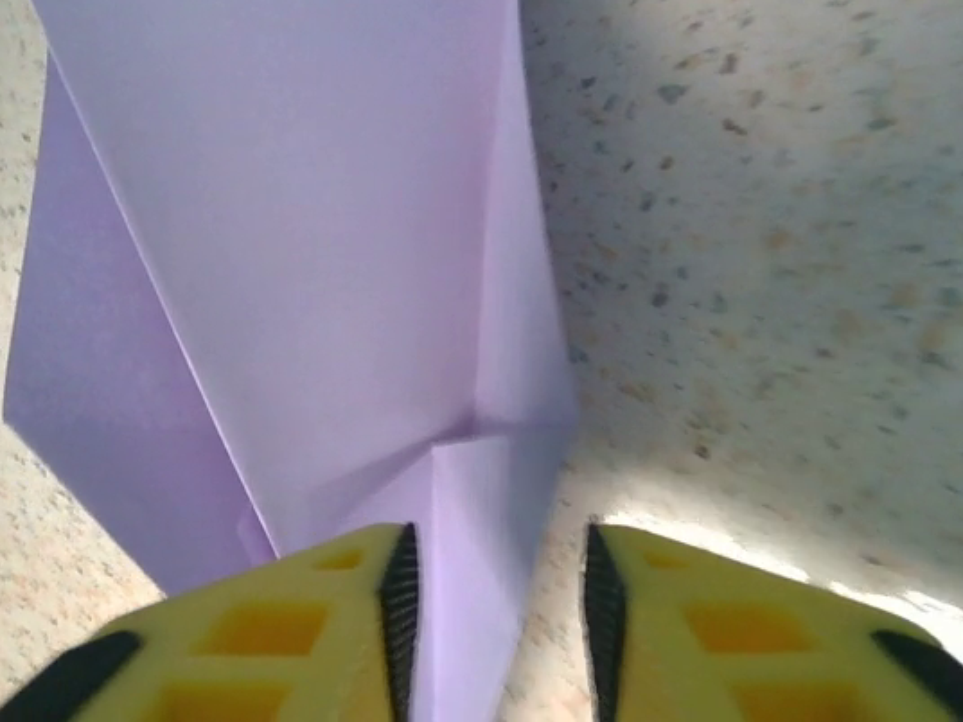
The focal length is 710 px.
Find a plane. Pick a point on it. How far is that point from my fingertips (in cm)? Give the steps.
Where the fingertips would meet: pixel (501, 559), depth ≈ 9.3 cm
Plane: pixel (327, 220), depth ≈ 11.9 cm
Forward = object depth - fingertip depth = 11.9 - 9.3 = 2.6 cm
Right of the fingertips ≈ -2.9 cm
Down from the fingertips ≈ -4.8 cm
Distance = √(forward² + right² + down²) = √(2.6² + (-2.9)² + (-4.8)²) = 6.2 cm
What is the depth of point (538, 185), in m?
0.127
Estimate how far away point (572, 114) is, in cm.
12.5
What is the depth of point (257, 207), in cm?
11.5
